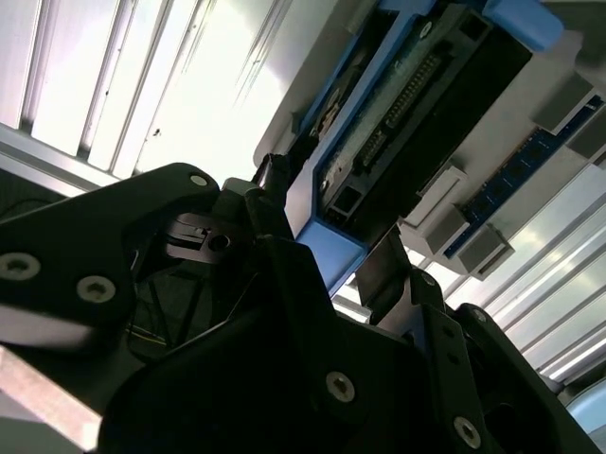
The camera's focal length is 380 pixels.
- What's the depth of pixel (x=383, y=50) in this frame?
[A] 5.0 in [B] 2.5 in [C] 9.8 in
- [A]
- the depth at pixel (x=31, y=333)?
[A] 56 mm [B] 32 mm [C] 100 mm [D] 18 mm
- [A]
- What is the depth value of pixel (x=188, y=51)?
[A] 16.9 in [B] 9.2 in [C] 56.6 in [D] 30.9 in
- [B]
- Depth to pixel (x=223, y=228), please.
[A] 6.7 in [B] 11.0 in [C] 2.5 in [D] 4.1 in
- [D]
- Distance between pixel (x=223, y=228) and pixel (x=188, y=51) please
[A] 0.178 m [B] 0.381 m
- [A]
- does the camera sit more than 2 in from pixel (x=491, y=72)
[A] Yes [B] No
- [A]
